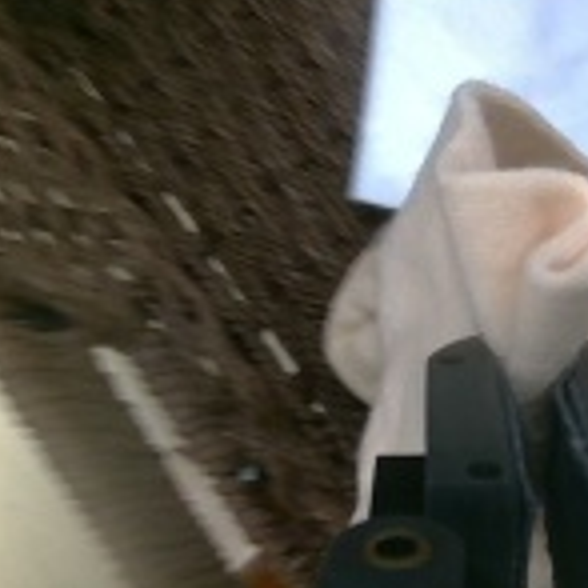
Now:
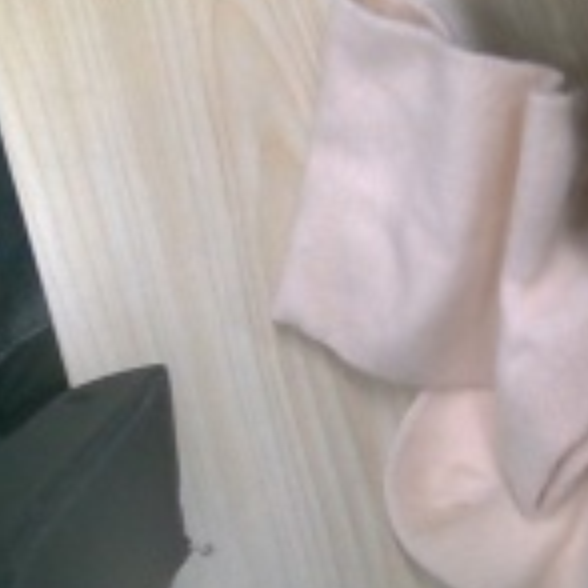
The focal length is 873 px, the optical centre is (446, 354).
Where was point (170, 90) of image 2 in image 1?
out of view
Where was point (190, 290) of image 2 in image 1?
out of view
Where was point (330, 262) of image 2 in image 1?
[10, 497]
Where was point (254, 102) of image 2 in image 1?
out of view
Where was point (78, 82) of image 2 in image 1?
out of view
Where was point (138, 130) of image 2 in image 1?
out of view
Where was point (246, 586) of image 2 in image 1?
out of view
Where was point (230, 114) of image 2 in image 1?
out of view
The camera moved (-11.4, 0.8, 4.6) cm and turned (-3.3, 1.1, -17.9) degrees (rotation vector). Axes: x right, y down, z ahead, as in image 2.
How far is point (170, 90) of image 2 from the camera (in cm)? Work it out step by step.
Same point in image 1: out of view, so can't triangulate
Depth ≈ 23.3 cm
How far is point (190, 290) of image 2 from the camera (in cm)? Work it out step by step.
Same point in image 1: out of view, so can't triangulate
Depth ≈ 22.8 cm
